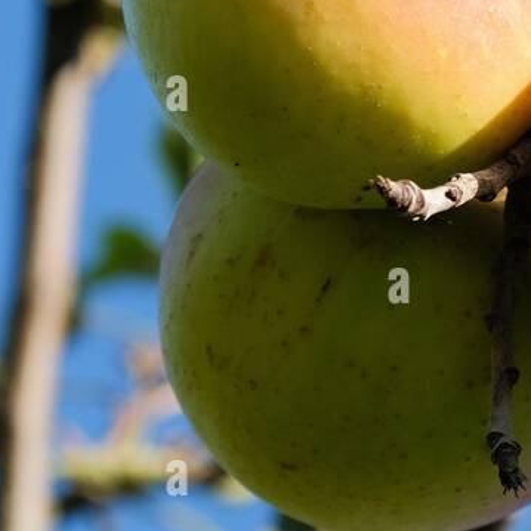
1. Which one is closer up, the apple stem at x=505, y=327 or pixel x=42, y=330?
the apple stem at x=505, y=327
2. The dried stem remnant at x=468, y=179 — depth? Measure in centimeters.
43.3 centimeters
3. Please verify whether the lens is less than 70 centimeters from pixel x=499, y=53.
yes
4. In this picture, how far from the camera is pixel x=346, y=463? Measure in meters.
0.471 meters
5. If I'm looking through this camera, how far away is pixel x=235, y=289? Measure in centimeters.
47.1 centimeters
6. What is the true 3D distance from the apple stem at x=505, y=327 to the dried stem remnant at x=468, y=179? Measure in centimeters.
2.3 centimeters
